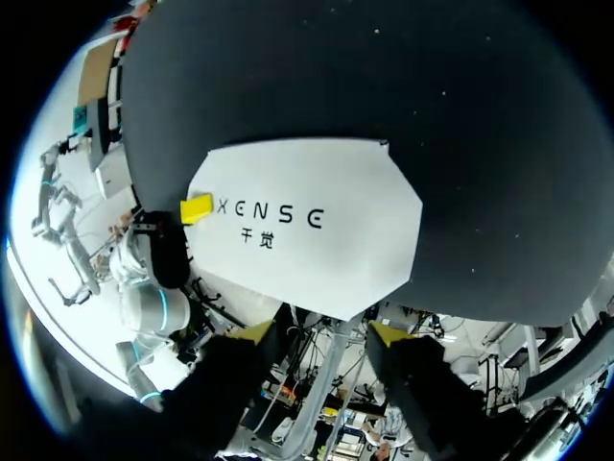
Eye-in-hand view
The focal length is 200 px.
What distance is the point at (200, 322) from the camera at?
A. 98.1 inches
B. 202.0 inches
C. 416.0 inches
A. 98.1 inches
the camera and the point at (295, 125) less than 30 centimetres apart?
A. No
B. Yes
B. Yes
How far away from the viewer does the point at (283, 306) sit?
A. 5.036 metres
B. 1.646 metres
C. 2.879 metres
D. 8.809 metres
B. 1.646 metres
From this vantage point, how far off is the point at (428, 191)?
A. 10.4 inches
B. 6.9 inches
B. 6.9 inches
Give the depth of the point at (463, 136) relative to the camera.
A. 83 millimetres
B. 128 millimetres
B. 128 millimetres
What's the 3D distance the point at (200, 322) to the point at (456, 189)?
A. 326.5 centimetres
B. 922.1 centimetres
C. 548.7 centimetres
A. 326.5 centimetres
